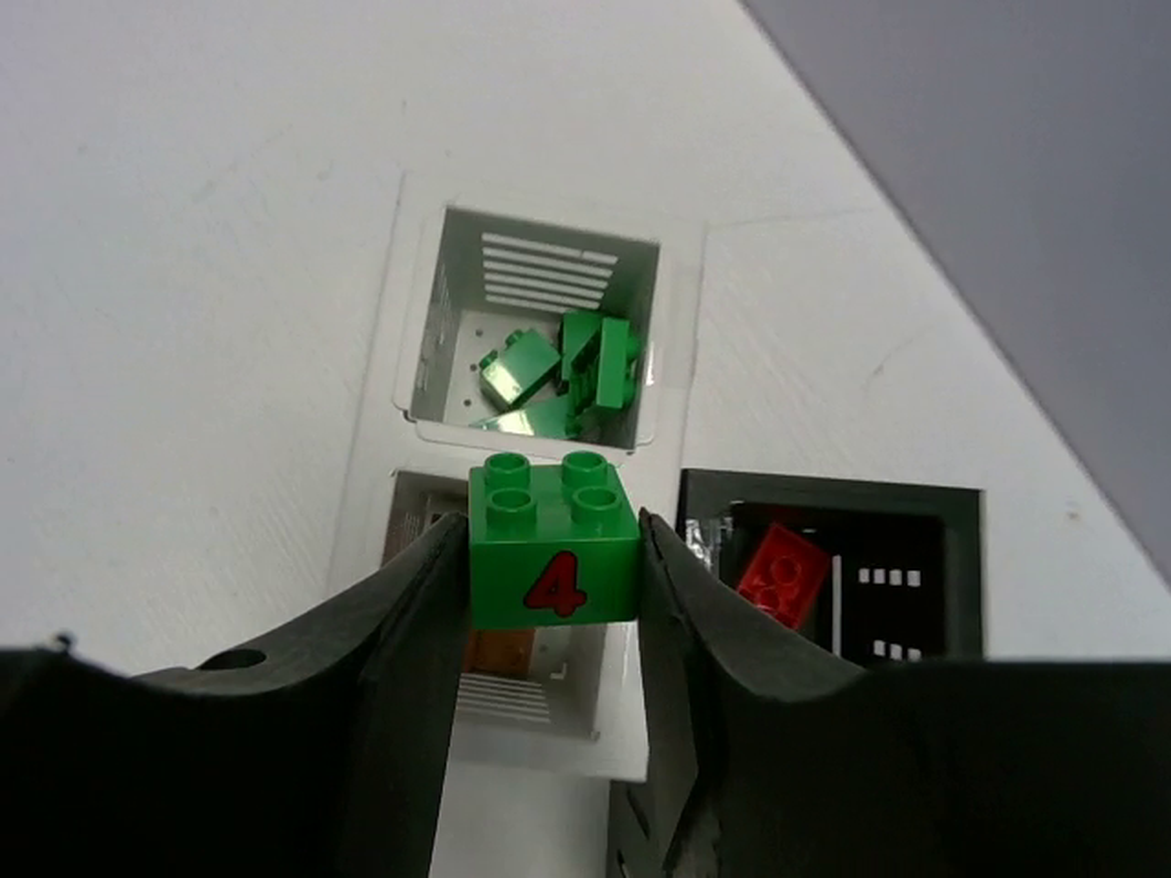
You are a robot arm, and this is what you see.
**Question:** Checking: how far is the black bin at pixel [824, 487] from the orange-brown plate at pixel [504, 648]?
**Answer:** Roughly 15.5 cm.

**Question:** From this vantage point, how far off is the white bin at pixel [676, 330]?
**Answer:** Around 24.6 cm.

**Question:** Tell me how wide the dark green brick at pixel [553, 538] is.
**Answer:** That'd be about 3.0 cm.

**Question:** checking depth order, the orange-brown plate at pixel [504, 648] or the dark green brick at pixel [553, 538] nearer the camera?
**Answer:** The dark green brick, by the look of it.

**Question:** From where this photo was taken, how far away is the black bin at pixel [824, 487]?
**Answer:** 24.2 cm.

